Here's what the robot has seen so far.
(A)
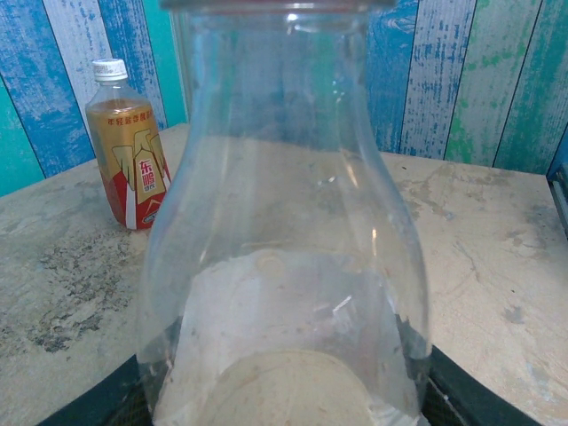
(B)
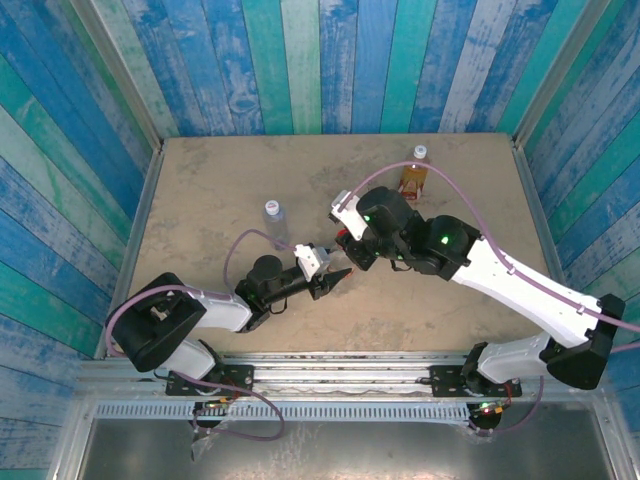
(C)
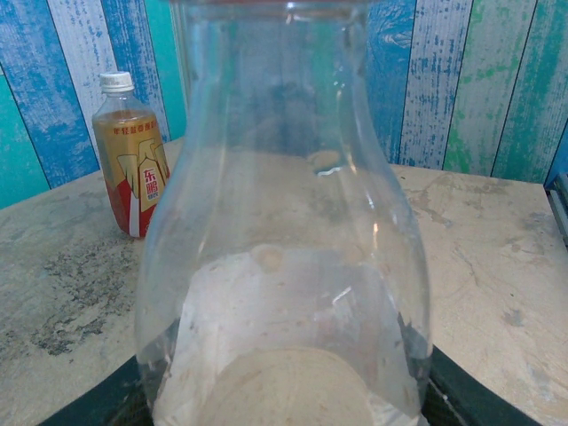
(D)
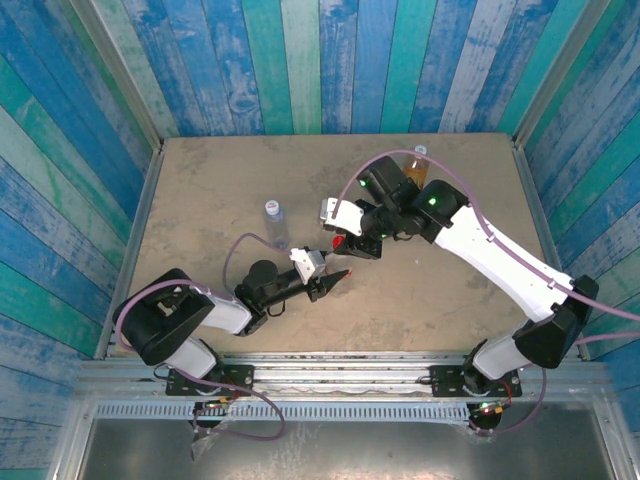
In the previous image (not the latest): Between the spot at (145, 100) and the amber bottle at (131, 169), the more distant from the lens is the spot at (145, 100).
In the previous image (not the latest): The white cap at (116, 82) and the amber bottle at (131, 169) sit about 9 cm from each other.
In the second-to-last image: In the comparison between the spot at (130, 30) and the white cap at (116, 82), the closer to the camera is the white cap at (116, 82).
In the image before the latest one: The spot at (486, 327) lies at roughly 28 cm from the camera.
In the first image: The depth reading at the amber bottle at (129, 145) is 36 cm.
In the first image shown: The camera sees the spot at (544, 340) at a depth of 27 cm.
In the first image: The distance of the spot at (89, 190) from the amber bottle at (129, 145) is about 20 cm.
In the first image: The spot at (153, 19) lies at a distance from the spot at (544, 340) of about 79 cm.
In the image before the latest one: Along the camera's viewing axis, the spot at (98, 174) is 61 cm out.
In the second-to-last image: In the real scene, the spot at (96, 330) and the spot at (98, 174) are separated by 40 cm, point to point.
